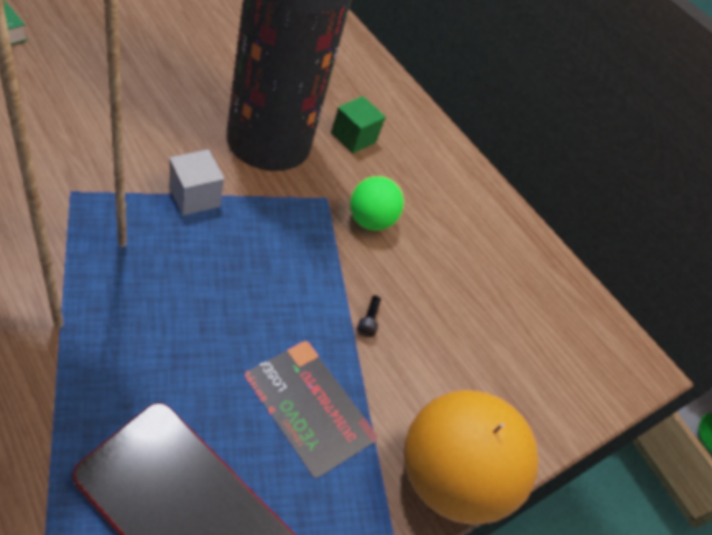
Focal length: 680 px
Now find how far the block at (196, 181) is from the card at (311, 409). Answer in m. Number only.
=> 0.191
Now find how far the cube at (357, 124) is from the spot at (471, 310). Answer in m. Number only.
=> 0.186
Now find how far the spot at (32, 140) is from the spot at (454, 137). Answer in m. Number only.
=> 0.376
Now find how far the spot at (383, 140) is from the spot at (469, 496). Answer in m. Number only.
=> 0.350
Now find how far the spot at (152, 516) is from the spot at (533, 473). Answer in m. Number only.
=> 0.222
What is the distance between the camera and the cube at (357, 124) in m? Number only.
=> 0.591
